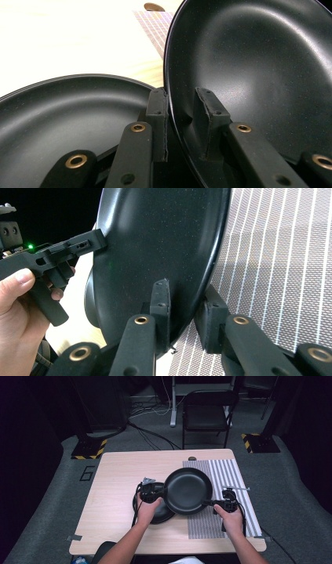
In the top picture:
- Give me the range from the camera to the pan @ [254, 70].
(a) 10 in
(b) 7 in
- (b)
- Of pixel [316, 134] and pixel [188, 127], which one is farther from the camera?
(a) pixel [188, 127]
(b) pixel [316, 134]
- (b)
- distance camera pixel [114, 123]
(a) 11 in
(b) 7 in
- (b)
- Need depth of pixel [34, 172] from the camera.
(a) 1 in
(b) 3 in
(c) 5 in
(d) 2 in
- (c)
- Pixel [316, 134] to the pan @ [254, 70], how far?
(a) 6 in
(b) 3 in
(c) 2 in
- (b)
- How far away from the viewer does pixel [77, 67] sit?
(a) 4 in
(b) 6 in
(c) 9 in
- (c)
